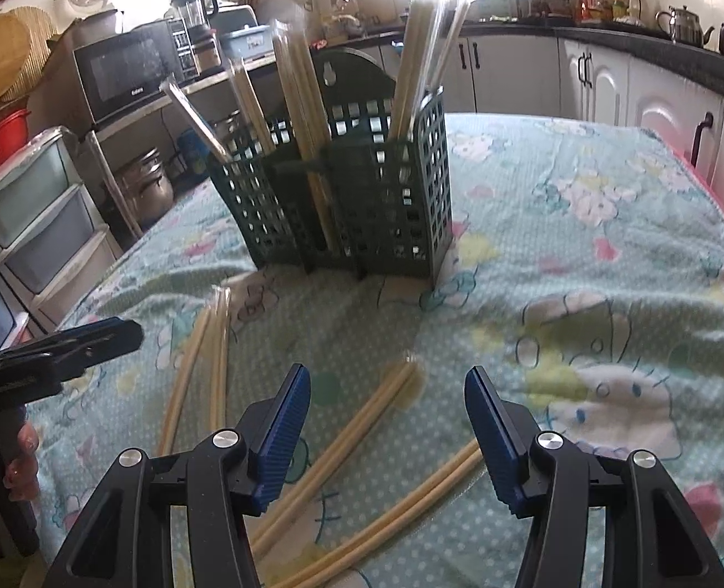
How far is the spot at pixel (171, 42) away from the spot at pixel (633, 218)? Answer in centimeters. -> About 132.1 cm
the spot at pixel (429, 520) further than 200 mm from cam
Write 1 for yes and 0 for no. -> 0
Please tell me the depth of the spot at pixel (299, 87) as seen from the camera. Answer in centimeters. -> About 15.6 cm
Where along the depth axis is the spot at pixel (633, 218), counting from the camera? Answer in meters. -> About 0.231 m
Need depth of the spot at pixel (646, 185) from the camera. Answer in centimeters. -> About 26.5 cm
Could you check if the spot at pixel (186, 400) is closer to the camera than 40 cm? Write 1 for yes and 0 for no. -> 1
